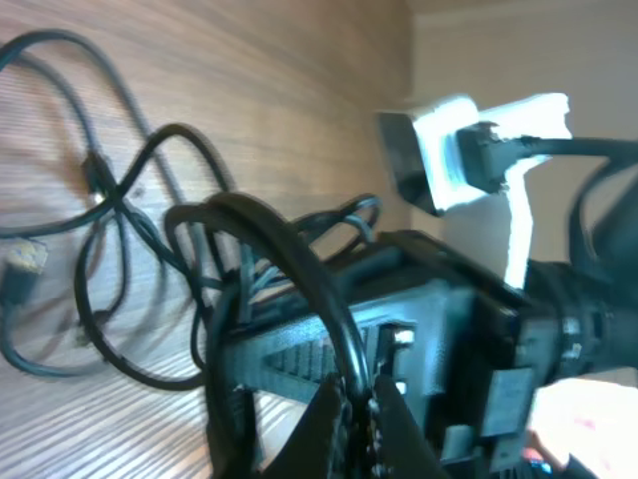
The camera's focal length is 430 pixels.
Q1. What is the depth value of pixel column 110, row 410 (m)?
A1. 0.317 m or so.

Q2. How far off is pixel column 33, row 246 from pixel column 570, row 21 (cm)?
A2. The distance is about 92.7 cm.

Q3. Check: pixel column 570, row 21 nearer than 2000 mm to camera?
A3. yes

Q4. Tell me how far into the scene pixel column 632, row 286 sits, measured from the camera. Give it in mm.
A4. It's roughly 164 mm from the lens.

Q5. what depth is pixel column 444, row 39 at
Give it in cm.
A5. About 89.0 cm.

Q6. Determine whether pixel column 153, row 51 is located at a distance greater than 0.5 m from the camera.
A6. no

